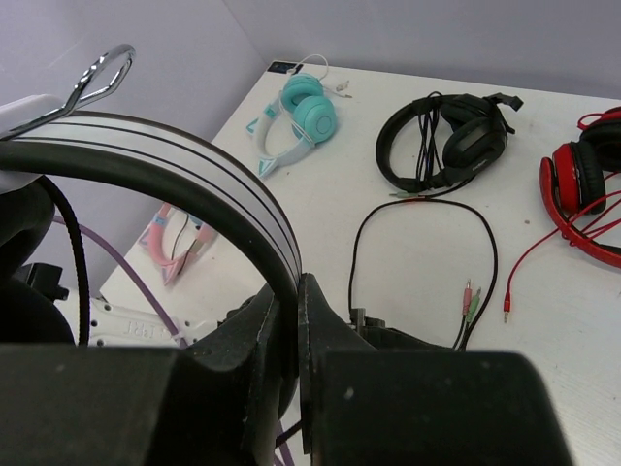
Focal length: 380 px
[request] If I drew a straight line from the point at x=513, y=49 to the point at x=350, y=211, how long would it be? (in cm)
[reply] 33.9
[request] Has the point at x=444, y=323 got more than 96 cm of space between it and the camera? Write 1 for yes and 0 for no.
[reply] 0
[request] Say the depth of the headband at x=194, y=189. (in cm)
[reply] 9.3
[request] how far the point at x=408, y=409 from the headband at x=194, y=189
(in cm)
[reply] 7.7
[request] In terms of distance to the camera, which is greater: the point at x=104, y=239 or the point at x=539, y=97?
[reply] point at x=104, y=239
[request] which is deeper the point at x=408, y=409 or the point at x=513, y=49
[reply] point at x=513, y=49
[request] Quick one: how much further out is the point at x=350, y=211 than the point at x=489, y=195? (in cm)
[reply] 9.8
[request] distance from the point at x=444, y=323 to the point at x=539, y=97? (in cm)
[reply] 37.6
